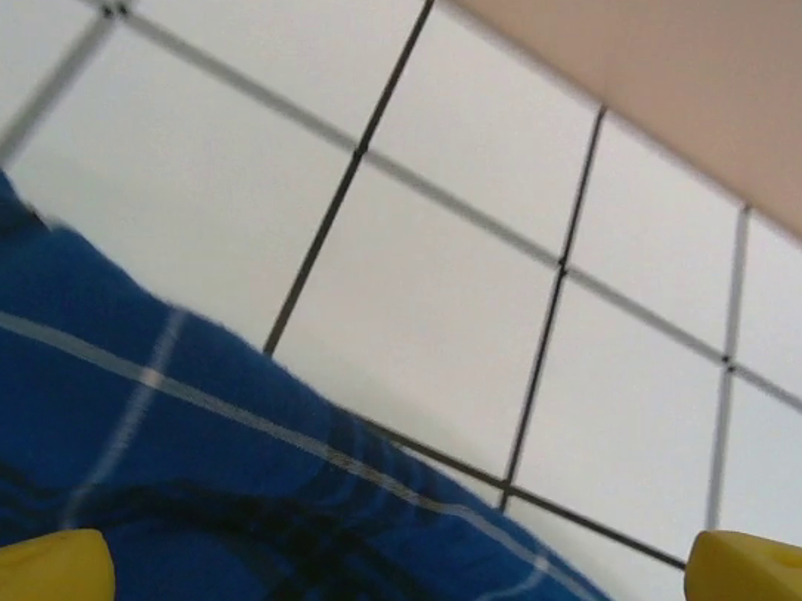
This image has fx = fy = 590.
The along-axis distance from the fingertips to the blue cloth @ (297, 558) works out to 5.3 cm.
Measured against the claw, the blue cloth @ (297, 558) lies left.
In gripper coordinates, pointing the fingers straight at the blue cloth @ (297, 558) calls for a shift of 2.8 cm to the left and 5.5 cm down.
